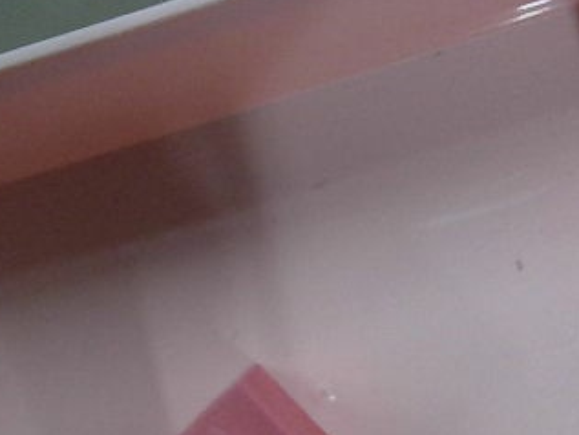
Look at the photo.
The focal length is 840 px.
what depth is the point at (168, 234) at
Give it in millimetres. 319 millimetres
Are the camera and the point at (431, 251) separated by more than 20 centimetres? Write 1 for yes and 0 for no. 1
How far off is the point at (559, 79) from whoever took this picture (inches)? 12.5 inches
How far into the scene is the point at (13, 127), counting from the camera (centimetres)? 26.9 centimetres
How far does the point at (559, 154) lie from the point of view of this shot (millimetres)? 315 millimetres
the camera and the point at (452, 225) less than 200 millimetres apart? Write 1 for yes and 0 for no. 0
